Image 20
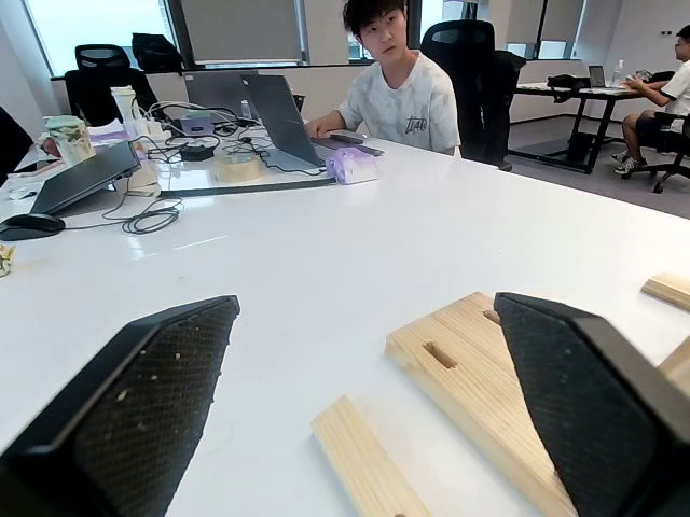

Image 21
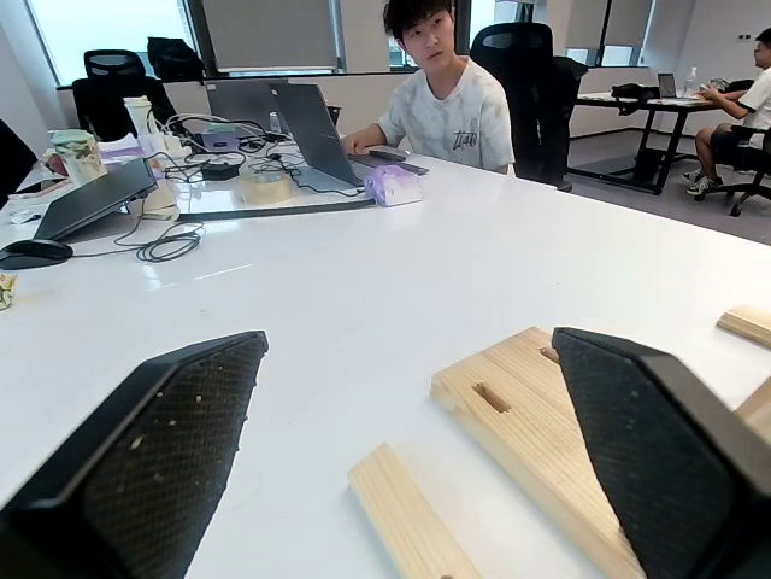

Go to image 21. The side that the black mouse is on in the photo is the left.
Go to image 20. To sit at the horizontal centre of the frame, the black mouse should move right.
